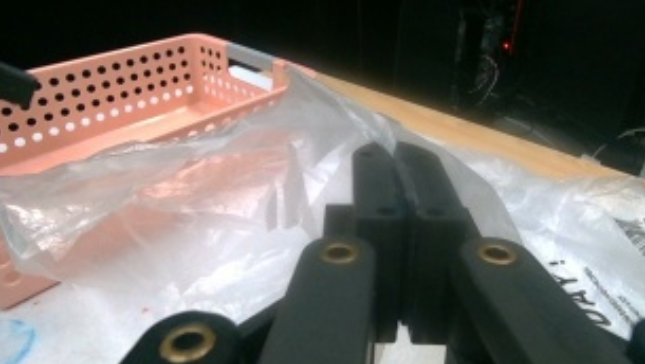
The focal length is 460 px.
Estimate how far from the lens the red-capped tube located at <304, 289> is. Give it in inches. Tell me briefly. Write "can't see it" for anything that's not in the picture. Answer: can't see it
Guess how far the basket located at <108, 94> is from the lens. Give it in inches. Use a full sentence. Write "can't see it" for anything that's not in the picture. Answer: The distance from the camera to the basket located at <108, 94> is 19.3 in.
